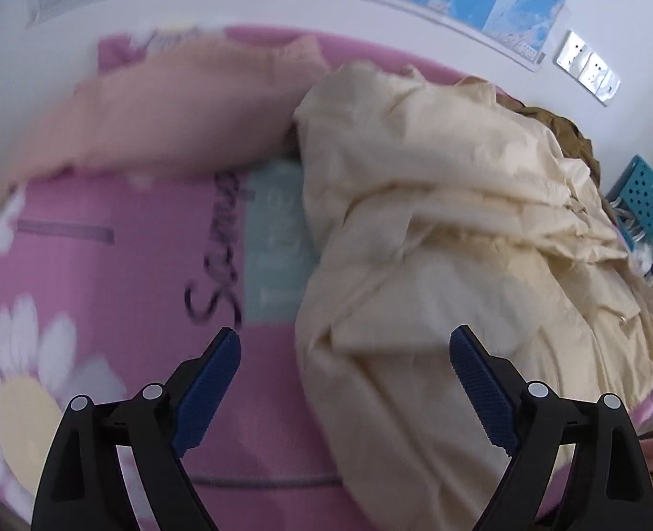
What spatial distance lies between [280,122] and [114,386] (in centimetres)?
22.3

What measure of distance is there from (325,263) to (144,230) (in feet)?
0.449

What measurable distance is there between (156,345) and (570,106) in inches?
31.15

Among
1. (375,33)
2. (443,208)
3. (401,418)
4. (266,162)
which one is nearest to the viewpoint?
(401,418)

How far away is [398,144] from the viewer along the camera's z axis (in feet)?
0.580

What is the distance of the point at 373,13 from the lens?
0.313 metres

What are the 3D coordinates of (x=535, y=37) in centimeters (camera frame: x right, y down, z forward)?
(36.7, -40.6, 30.0)

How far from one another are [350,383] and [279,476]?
71 mm

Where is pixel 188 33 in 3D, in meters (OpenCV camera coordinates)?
(-0.205, -0.324, 0.286)

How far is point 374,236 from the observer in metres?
0.154

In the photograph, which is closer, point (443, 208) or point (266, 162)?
point (443, 208)

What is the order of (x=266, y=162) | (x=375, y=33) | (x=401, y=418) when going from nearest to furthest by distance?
(x=401, y=418) → (x=266, y=162) → (x=375, y=33)

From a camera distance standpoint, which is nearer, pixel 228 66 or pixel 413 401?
pixel 413 401

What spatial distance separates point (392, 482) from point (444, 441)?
31 mm

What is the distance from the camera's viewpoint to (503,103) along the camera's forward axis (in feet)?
1.333

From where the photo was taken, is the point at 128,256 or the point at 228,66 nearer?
the point at 128,256

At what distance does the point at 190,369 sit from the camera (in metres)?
0.081

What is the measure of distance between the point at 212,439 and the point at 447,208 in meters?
0.193

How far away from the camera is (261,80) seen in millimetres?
229

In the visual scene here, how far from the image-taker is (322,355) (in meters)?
0.130

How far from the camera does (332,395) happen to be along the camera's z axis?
0.129 m

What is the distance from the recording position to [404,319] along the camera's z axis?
12.8cm

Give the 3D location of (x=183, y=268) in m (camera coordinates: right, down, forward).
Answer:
(-0.095, 0.003, 0.178)
